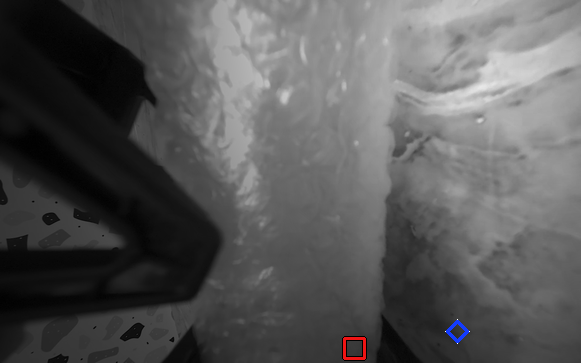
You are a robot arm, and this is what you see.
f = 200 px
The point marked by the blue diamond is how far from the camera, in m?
0.076

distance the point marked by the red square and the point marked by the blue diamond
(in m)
0.046

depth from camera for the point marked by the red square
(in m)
0.062

